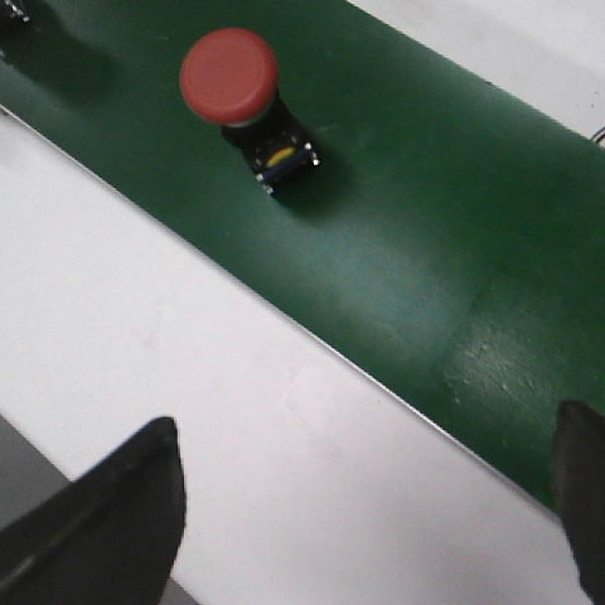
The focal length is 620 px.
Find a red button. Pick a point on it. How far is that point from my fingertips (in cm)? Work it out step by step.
Where the fingertips would meet: pixel (377, 458), depth ≈ 11.7 cm
Red button: pixel (230, 69), depth ≈ 23.7 cm
Ahead = object depth - fingertip depth = 23.7 - 11.7 = 12.0 cm
Right of the fingertips ≈ -5.3 cm
Down from the fingertips ≈ -11.5 cm
Straight-line distance = √(ahead² + right² + down²) = √(12.0² + (-5.3)² + (-11.5)²) = 17.4 cm
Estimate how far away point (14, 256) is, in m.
0.390
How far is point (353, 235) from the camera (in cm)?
29.2
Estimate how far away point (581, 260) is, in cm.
27.5
